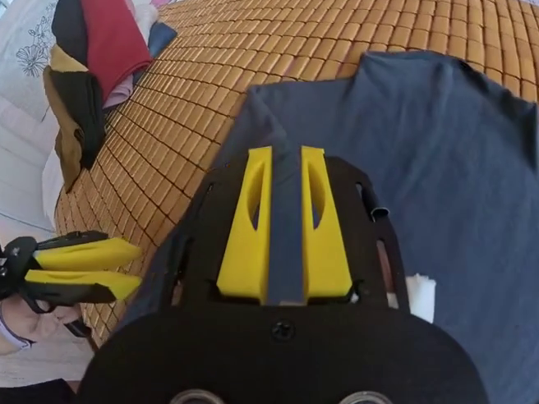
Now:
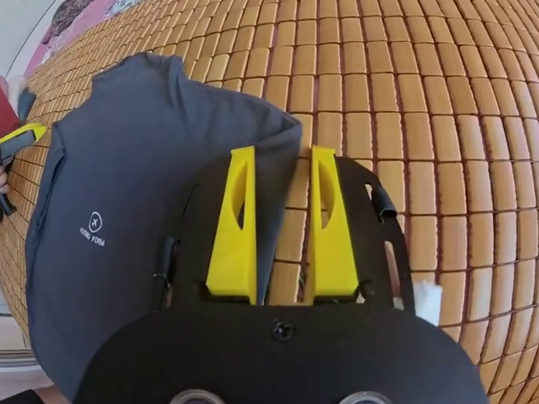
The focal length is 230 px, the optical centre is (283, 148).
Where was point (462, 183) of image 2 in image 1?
out of view
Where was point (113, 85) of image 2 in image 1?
[409, 80]
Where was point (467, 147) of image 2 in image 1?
out of view
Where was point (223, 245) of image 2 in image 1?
moved
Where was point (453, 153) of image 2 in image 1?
out of view
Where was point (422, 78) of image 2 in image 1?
out of view
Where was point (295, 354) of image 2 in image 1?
on the gripper
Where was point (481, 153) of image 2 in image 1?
out of view
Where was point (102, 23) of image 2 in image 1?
out of view
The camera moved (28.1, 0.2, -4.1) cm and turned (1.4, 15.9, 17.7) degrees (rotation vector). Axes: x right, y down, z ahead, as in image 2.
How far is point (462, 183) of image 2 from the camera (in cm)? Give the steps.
In image 1: out of view, so can't triangulate
Depth by eye ≈ 12.8 cm
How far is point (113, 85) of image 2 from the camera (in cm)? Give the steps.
In image 1: (409, 80)
Lens distortion: too large to triangulate
Depth by eye ≈ 26.9 cm
